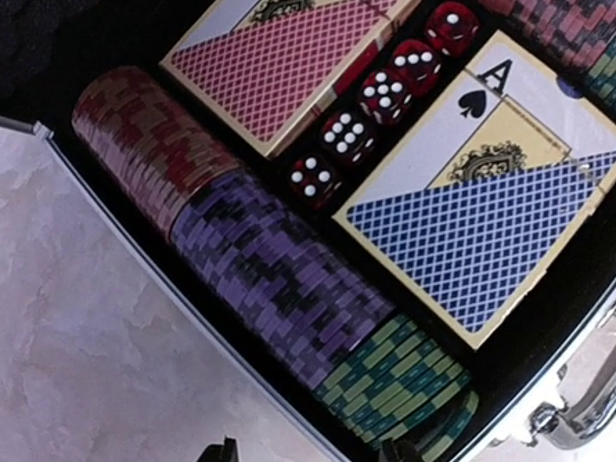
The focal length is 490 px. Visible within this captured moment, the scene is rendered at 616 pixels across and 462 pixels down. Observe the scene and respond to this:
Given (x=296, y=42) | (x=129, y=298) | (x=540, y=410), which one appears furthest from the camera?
(x=129, y=298)

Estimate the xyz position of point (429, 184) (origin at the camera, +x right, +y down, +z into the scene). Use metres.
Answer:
(0.039, -0.015, 0.155)

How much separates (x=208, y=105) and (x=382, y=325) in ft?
0.336

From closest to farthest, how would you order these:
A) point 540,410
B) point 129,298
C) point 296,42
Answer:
1. point 540,410
2. point 296,42
3. point 129,298

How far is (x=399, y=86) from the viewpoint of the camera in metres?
0.165

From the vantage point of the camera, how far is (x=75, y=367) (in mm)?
210

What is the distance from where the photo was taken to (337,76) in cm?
16.7

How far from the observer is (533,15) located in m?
0.143

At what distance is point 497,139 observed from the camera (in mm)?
150

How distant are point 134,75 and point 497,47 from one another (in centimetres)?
13.5

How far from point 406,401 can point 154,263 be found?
9.7 cm

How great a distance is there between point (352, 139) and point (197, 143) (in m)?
0.053

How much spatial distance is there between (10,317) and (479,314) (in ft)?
0.739

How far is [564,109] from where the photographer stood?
0.146 meters

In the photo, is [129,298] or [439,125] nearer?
[439,125]

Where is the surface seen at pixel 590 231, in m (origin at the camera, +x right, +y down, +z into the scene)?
(0.092, 0.001, 0.141)

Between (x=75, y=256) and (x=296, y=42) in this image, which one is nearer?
(x=296, y=42)

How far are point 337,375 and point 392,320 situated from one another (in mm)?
23

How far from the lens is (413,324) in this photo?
0.496 feet

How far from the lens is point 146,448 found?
0.197 m

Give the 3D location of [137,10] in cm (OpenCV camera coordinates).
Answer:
(-6.8, -8.8, 17.4)

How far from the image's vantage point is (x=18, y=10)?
14.5cm
